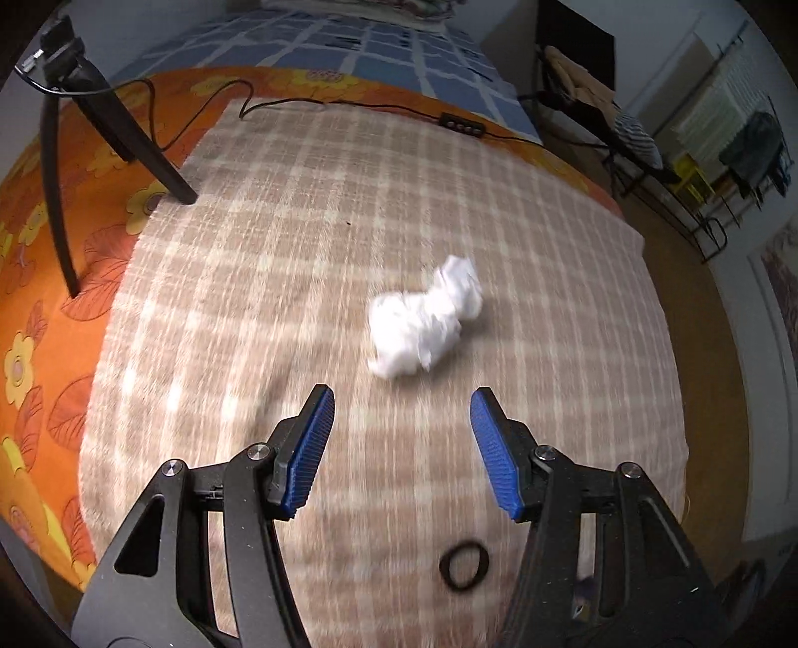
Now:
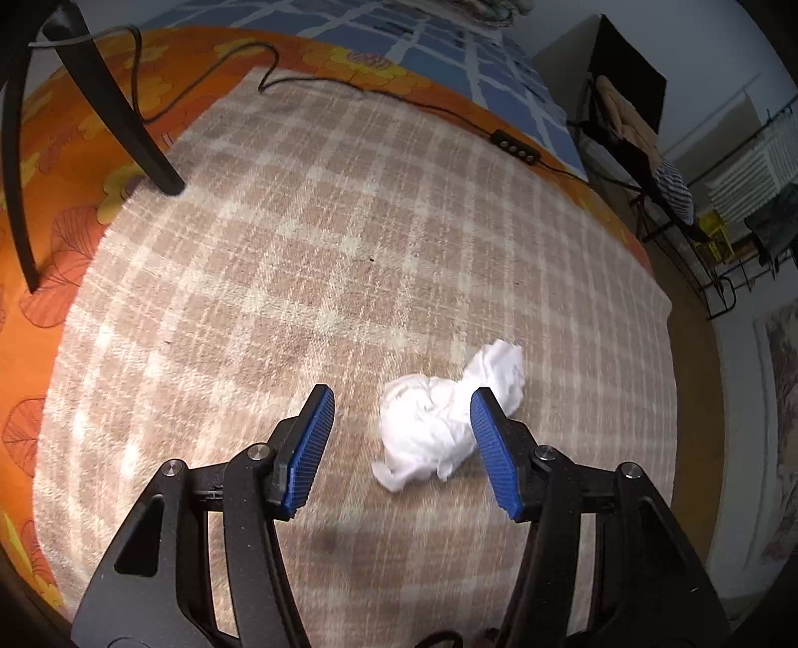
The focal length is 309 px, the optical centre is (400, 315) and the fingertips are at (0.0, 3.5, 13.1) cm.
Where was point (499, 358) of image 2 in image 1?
[453, 269]
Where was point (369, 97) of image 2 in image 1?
[329, 108]
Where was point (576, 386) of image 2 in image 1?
[545, 305]
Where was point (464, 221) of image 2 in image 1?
[419, 187]
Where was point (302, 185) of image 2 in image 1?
[289, 181]
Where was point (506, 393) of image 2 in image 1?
[464, 295]
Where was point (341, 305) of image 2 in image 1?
[330, 257]
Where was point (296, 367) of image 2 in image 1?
[302, 303]
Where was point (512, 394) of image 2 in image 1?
[471, 297]
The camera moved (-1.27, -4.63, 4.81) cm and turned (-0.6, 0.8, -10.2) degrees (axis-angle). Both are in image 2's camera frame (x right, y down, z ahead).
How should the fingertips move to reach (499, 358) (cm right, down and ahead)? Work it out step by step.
Match in image 1: (453, 269)
Lens distortion: small
Without the rotation = (453, 269) rotated by (0.6, -0.8, 10.2) degrees = (456, 276)
Disparity in y = 276 − 358 = -82 px
Pixels from centre = 276 − 315 = -39 px
Depth = (focal length × move down − pixels from centre × move ahead) / disparity = (309 × (-4.63) − (-39) × 4.81) / (-82) = (-1430.67 − (-187.59)) / (-82) = -1243.08 / (-82) = 15.2 cm
Right of the camera ≈ 5.1 cm
Down from the camera ≈ 2.2 cm
From the fingertips = (right, down, depth) − fingertips = (5.1, 2.2, 15.2) − (0.0, 3.5, 13.1) = (5.1, -1.3, 2.1) cm
Between the fingers? no
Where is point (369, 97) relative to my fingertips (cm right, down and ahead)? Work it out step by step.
Match in image 1: (329, 108)
Lens distortion: too large to triangulate
Depth ≈ 22.0 cm
Right of the camera ≈ -2.7 cm
Down from the camera ≈ -19.1 cm
From the fingertips = (right, down, depth) − fingertips = (-2.7, -19.1, 22.0) − (0.0, 3.5, 13.1) = (-2.7, -22.6, 8.9) cm
Between the fingers? no
